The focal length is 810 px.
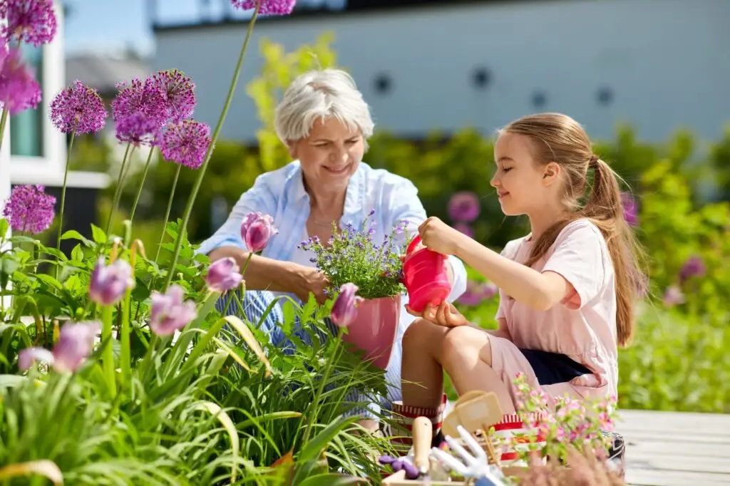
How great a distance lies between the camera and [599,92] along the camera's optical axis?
15.9 metres

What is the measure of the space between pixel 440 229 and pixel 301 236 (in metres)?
0.97

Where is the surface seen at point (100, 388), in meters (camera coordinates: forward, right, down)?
(1.46, -0.47, 0.26)

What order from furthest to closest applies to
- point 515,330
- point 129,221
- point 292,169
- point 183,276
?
point 292,169 > point 515,330 > point 183,276 > point 129,221

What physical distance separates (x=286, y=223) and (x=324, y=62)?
21.7ft

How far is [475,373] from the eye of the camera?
204cm

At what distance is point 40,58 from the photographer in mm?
5965

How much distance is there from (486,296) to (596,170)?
2.69 m

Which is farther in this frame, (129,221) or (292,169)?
(292,169)

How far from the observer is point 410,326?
2240 mm

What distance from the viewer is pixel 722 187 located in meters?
10.2

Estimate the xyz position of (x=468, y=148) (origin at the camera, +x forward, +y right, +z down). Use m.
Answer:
(10.50, 1.34, -1.22)

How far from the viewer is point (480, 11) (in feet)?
55.2

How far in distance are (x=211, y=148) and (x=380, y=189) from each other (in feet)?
4.03

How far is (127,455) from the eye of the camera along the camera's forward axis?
1378 mm

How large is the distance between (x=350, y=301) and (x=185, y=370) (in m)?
0.36

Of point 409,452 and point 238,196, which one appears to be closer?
point 409,452

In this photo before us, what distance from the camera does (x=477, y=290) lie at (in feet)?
16.4

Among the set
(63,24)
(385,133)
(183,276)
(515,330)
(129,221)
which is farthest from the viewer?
(385,133)

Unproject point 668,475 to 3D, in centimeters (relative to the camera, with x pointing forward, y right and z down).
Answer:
(245, 91, 70)

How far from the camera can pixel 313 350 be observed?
193 cm

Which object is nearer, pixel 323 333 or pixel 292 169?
pixel 323 333

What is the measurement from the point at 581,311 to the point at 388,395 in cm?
64
